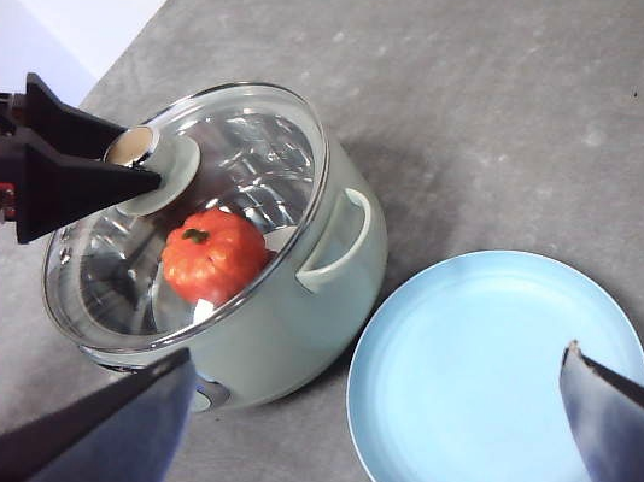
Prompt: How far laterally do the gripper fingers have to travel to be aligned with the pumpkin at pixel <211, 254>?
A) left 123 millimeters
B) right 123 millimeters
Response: A

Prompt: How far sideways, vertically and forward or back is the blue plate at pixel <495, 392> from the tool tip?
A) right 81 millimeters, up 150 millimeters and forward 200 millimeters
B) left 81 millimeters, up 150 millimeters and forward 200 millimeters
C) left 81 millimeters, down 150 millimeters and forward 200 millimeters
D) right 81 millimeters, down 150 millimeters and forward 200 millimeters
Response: D

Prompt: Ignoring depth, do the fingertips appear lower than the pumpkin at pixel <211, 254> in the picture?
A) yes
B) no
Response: A

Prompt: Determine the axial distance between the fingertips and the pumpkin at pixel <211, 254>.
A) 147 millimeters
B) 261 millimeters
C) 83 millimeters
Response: B

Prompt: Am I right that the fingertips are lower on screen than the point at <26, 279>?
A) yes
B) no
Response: A

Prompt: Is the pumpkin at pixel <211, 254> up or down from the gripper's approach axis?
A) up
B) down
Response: B

